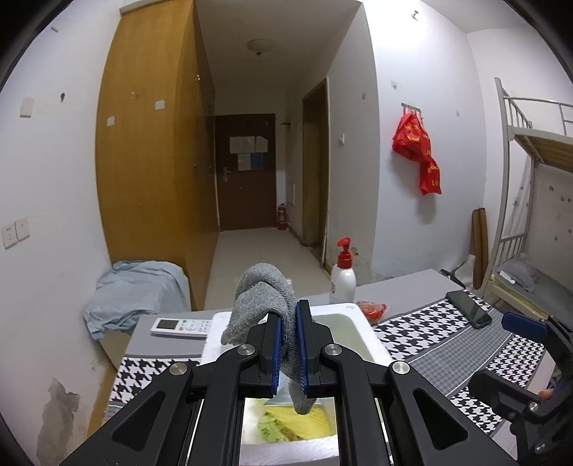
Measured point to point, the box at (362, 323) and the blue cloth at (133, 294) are 1.16 m apart.
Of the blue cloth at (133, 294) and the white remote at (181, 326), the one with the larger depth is the blue cloth.
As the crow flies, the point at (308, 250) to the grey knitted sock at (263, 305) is 2.84 m.
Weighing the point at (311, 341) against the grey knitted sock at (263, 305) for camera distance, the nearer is the point at (311, 341).
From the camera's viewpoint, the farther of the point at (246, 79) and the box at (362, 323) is the point at (246, 79).
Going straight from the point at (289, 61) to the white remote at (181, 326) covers 3.14 m.
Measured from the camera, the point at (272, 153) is 3.58 m away.
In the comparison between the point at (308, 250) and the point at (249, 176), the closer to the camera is the point at (308, 250).
